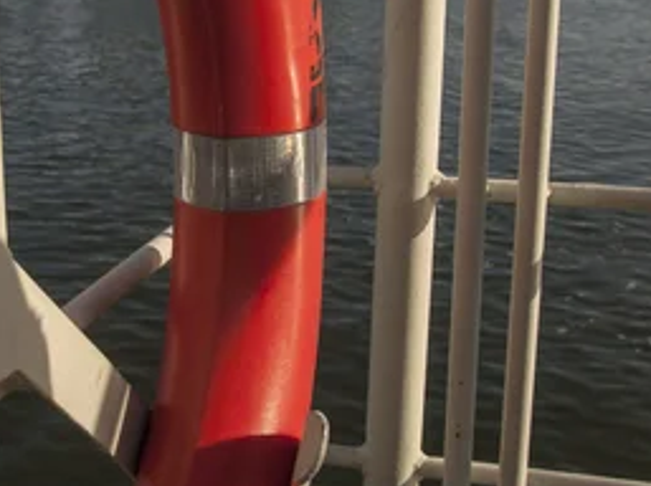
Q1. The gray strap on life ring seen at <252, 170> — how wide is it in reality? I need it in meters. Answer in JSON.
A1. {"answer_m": 0.05}

